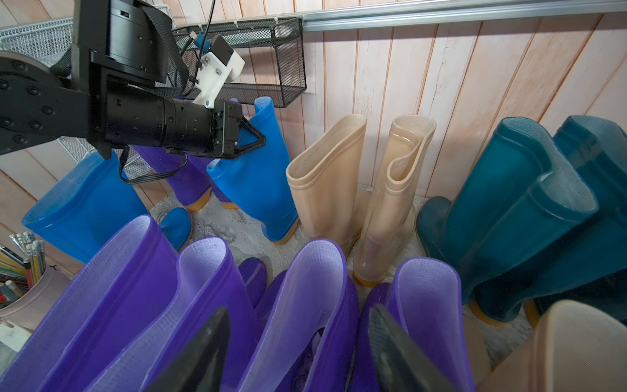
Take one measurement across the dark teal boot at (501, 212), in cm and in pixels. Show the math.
Actual size ≈ 13.0 cm
Edge pixels: (471, 172), (533, 255)
Size in pixels = √((533 − 471)² + (255 − 172)²) = 104 px
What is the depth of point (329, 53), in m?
0.514
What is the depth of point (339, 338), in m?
0.170
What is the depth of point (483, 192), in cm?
31.6
